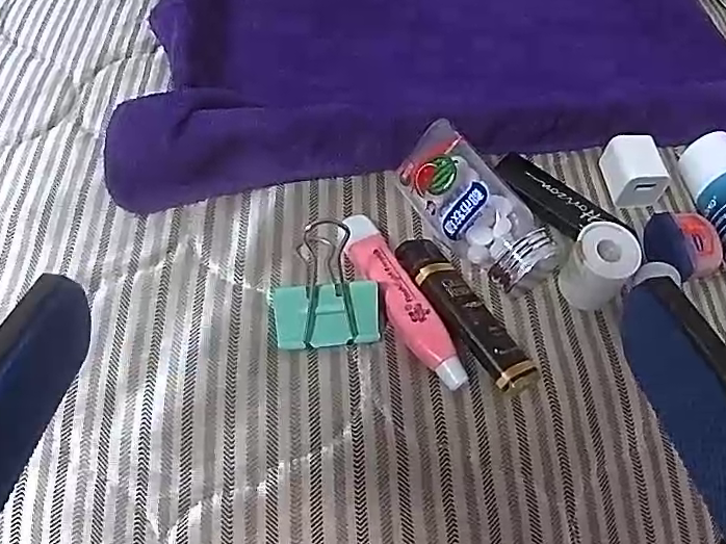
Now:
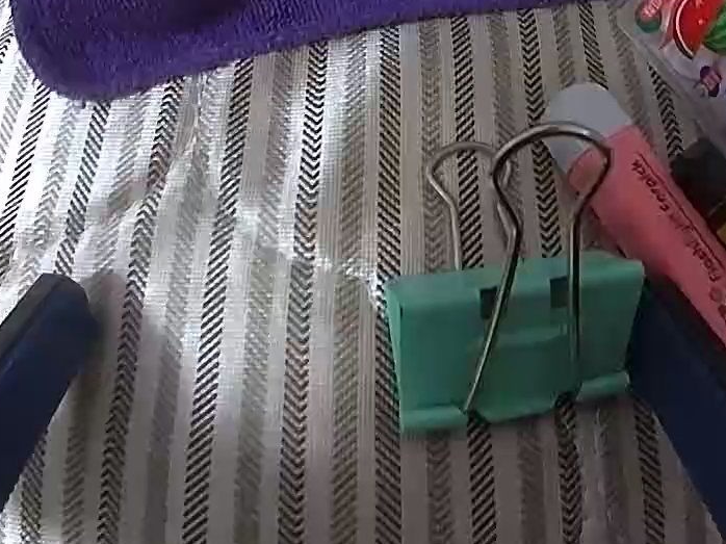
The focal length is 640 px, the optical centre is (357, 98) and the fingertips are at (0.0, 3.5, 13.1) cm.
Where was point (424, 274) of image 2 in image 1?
[287, 288]
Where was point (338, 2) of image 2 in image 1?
[257, 173]
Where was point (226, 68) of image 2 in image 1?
[203, 201]
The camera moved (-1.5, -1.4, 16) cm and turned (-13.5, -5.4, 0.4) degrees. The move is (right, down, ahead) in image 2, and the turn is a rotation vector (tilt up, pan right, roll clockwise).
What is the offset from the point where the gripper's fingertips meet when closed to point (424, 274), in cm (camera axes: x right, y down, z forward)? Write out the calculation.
In image 1: (287, 288)
Lens distortion: too large to triangulate
Depth ≈ 11.4 cm
Right of the camera = (x − centre x) × depth ÷ focal length = (424 − 357) × 11.4 ÷ 640 = 1.2 cm
Down from the camera = (y − centre y) × depth ÷ focal length = (274 − 98) × 11.4 ÷ 640 = 3.1 cm
From the fingertips = (right, down, depth) − fingertips = (1.2, 3.1, 11.4) − (0.0, 3.5, 13.1) = (1.2, -0.4, -1.7) cm
Between the fingers? yes
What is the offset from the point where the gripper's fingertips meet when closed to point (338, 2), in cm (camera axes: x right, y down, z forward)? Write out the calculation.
In image 1: (257, 173)
Lens distortion: too large to triangulate
Depth ≈ 13.6 cm
Right of the camera = (x − centre x) × depth ÷ focal length = (338 − 357) × 13.6 ÷ 640 = -0.4 cm
Down from the camera = (y − centre y) × depth ÷ focal length = (2 − 98) × 13.6 ÷ 640 = -2.0 cm
From the fingertips = (right, down, depth) − fingertips = (-0.4, -2.0, 13.6) − (0.0, 3.5, 13.1) = (-0.4, -5.5, 0.5) cm
Between the fingers? no
